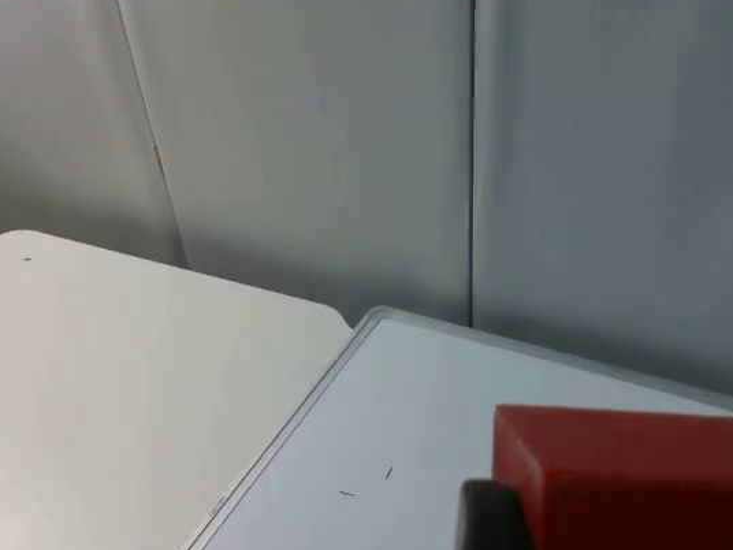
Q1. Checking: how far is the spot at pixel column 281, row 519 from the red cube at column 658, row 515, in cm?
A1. 62 cm

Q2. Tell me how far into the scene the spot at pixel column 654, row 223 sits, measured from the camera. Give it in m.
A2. 0.72 m

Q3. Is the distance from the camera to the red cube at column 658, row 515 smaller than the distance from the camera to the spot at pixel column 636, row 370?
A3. Yep

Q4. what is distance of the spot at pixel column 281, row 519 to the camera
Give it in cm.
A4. 68 cm

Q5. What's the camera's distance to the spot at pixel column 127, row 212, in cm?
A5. 108 cm

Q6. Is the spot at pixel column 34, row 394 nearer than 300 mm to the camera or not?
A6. Nope

